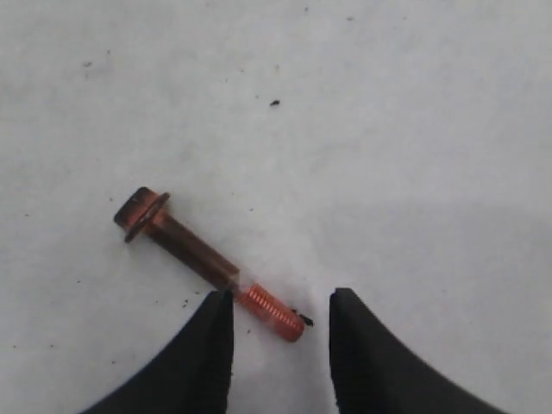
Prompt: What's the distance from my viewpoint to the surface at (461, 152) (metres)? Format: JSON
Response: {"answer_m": 0.162}

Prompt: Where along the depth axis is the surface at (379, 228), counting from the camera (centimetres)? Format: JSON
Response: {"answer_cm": 15.9}

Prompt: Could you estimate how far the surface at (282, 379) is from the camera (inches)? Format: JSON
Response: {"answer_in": 6.2}

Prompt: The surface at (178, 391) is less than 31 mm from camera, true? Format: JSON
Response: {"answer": false}

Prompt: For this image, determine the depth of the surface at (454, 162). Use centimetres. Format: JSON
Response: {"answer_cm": 16.2}

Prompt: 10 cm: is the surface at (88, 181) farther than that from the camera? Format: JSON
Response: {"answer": true}

